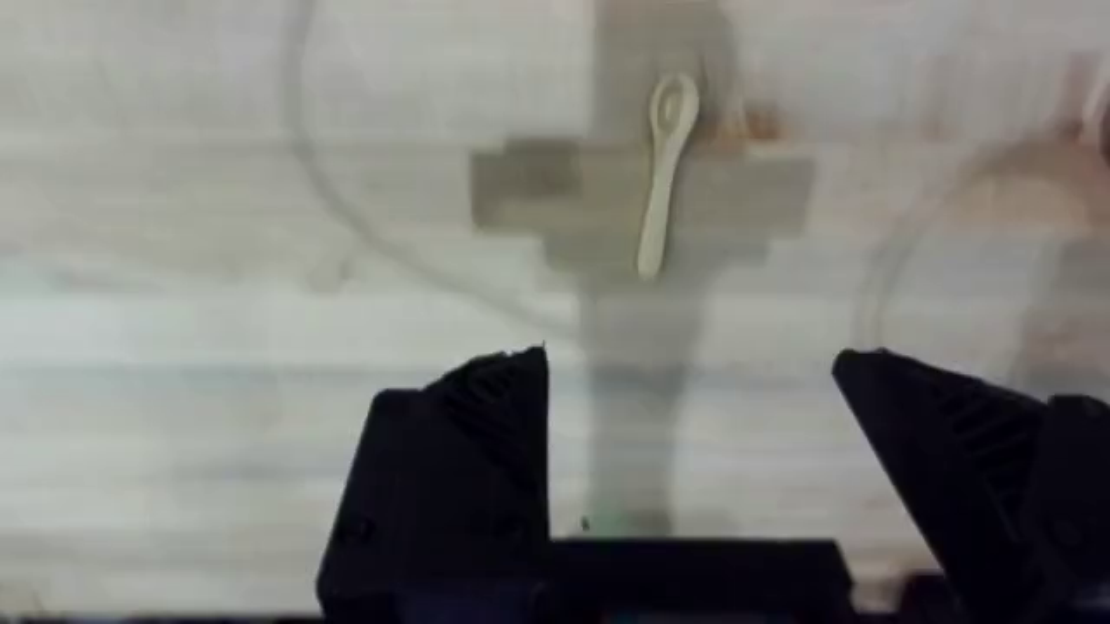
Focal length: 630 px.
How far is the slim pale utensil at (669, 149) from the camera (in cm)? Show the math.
Physical size ≈ 10.7 cm
Opposite edges: (660, 269), (676, 74)
Apparent size = √((676 − 660)² + (269 − 74)²) = 196 px
Depth = focal length × physical size ÷ apparent size = 630 × 10.7 ÷ 196 = 34.4 cm
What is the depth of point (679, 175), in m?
0.355
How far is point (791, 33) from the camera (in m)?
0.324
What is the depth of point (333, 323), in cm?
39.4
